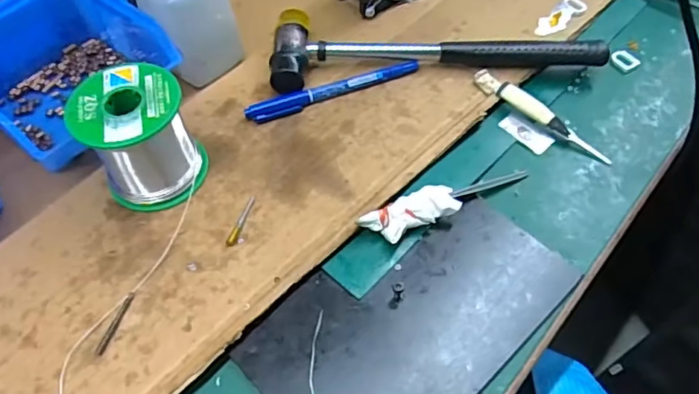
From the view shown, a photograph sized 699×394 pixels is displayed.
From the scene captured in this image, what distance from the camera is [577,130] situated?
0.412 metres

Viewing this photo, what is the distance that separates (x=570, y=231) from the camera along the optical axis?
363mm

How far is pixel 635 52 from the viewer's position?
17.85 inches

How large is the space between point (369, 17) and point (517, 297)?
0.272m

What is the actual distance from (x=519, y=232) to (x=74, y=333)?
0.925ft

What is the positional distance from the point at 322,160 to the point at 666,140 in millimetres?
252

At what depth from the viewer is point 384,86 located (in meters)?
0.431

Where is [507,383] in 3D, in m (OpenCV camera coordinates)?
(0.089, 0.105, 0.310)

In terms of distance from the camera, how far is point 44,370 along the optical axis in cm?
31.3

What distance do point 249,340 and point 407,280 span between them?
102 mm

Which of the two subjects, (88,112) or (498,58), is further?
(498,58)

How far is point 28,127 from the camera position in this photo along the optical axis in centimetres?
41.4

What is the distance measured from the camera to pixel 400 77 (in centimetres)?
43.4

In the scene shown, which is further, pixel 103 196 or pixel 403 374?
pixel 103 196

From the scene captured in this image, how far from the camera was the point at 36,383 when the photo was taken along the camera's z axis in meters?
0.309

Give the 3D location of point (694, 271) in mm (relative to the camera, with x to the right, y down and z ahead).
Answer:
(537, 117, 856)

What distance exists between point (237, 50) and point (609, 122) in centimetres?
29.6

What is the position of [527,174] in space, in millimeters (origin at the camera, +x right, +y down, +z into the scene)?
(126, -16, 391)

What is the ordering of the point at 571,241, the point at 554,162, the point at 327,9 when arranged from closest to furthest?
the point at 571,241
the point at 554,162
the point at 327,9

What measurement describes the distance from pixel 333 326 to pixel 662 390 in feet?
2.570

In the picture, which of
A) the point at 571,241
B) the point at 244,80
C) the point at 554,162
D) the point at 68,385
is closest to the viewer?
the point at 68,385

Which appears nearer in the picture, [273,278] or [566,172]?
[273,278]

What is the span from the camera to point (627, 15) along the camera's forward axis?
0.477 m
